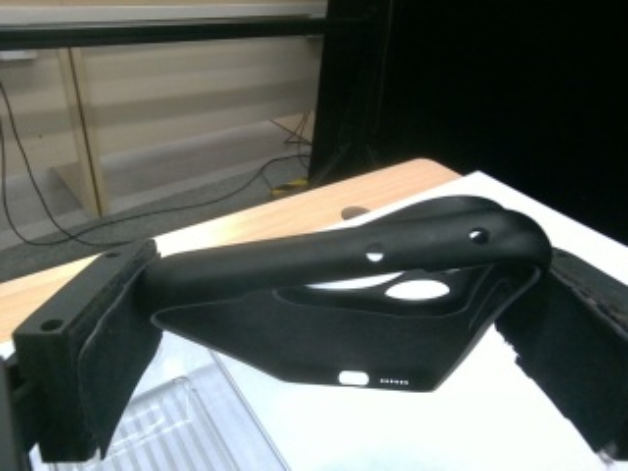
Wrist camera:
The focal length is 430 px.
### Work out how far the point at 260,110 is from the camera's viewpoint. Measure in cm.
The depth is 181.3 cm.

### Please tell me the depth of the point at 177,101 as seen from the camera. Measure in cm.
Depth: 153.0 cm.

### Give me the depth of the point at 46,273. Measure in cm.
Looks like 41.9 cm.

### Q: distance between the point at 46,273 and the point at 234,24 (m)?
Estimated: 0.892 m.

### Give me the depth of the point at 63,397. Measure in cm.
6.3 cm or so.

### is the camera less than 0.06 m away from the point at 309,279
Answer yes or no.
no

